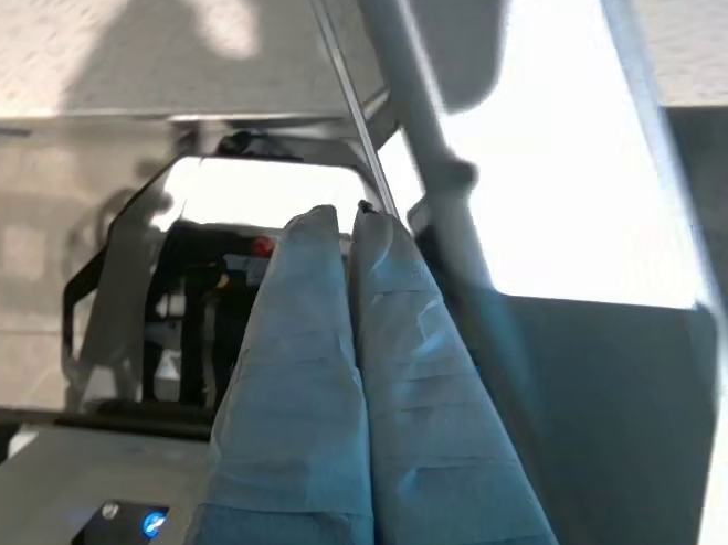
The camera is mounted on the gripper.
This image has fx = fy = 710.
<question>Checking: how far is the spot at pixel (196, 86) from my camera right now? [cm]</question>
<answer>roughly 36.9 cm</answer>
<question>Measure how far the spot at pixel (103, 21) and the spot at pixel (118, 86) are from each other. [cm]</question>
<answer>roughly 3.5 cm</answer>
<question>Estimate the distance between the camera and the spot at pixel (118, 86). [cm]</question>
<answer>roughly 36.8 cm</answer>
